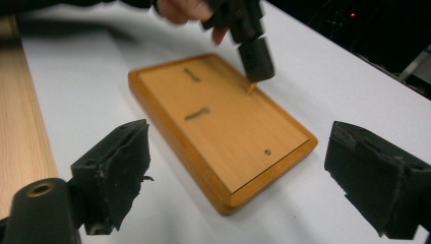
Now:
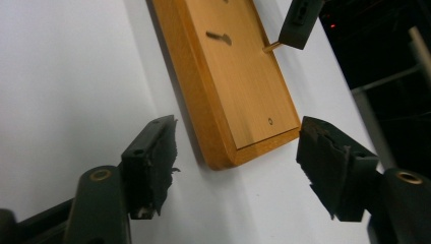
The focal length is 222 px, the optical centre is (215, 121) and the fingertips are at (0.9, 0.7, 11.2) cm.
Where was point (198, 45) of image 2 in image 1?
[179, 132]
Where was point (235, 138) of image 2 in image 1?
[228, 185]
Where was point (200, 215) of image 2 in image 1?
out of view
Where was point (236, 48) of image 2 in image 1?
[216, 111]
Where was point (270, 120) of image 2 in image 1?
[268, 151]
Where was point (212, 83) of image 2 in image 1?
[198, 153]
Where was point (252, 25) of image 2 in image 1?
[228, 84]
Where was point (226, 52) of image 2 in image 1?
[206, 121]
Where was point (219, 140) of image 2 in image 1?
[214, 193]
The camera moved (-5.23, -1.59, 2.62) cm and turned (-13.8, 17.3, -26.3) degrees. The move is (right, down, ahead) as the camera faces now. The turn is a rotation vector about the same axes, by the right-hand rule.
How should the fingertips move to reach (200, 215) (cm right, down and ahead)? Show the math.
Match in image 1: out of view, so can't triangulate
Estimated depth ≈ 13.4 cm
Right of the camera = (x - centre x) × depth / focal length = (200 - 215) × 13.4 / 222 = -0.9 cm
Down from the camera = (y - centre y) × depth / focal length = (215 - 121) × 13.4 / 222 = 5.7 cm
Offset = (right, down, depth) - fingertips = (-0.9, 5.7, 13.4) - (0.9, 0.7, 11.2) = (-1.8, 5.0, 2.2) cm
Between the fingers? no
